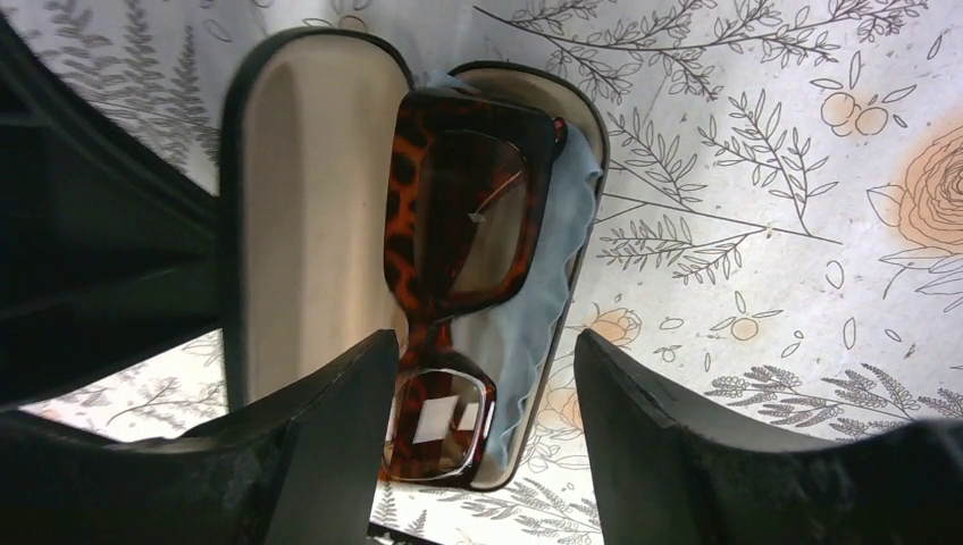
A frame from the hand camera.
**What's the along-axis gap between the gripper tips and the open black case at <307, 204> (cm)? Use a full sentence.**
Projected onto the approach axis, the distance from the fingertips to the open black case at <307, 204> comes to 1.9 cm.

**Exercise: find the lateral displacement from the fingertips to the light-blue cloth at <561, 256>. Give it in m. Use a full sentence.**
Relative to the jaws, the side-to-side position of the light-blue cloth at <561, 256> is 0.022 m right.

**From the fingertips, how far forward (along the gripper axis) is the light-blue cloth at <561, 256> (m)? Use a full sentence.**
The forward offset of the light-blue cloth at <561, 256> from the gripper's fingertips along the tool axis is 0.014 m.

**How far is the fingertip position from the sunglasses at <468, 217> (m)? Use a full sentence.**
From the fingertips, the distance to the sunglasses at <468, 217> comes to 0.037 m.

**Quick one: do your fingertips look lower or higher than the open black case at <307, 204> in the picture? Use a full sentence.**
The fingertips are lower in the picture.

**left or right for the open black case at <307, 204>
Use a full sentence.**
In the photo, the open black case at <307, 204> is found to the left of the gripper.

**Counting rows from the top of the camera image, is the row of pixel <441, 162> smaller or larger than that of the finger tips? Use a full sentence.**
The row number is smaller for pixel <441, 162>.

